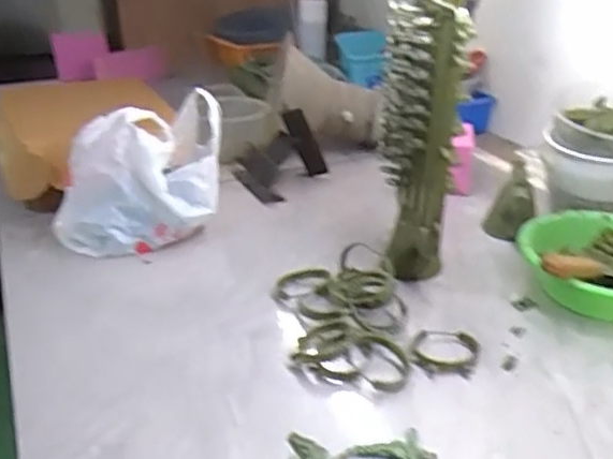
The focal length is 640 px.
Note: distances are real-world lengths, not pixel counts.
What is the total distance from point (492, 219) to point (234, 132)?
17.98 inches

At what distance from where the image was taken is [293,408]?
599 millimetres

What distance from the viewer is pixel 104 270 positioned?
85.2 centimetres

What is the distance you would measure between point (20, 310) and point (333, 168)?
0.548 meters

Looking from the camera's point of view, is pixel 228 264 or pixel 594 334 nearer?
pixel 594 334

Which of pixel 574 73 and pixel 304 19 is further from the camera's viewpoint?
pixel 304 19

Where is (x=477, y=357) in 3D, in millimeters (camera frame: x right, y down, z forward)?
(175, 131, 650)

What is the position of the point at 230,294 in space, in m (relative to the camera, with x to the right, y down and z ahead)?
(-0.092, 0.079, 0.783)

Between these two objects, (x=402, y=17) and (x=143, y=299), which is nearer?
(x=402, y=17)

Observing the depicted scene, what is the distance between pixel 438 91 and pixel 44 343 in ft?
1.695

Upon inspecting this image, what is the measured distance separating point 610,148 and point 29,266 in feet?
2.587

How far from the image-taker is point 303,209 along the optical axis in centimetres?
100.4

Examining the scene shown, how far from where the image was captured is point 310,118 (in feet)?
3.664

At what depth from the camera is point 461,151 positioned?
0.973m

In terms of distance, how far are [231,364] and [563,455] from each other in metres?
0.324

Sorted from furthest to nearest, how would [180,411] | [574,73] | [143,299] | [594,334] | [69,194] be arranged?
[574,73], [69,194], [143,299], [594,334], [180,411]

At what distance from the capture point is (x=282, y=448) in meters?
0.554

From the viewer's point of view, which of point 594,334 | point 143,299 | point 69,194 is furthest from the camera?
point 69,194

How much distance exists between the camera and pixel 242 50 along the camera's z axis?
5.170ft

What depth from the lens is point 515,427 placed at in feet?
1.847

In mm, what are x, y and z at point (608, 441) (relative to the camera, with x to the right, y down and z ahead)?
(264, 185, 550)

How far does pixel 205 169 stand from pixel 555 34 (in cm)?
64.3

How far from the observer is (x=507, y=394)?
0.605 metres
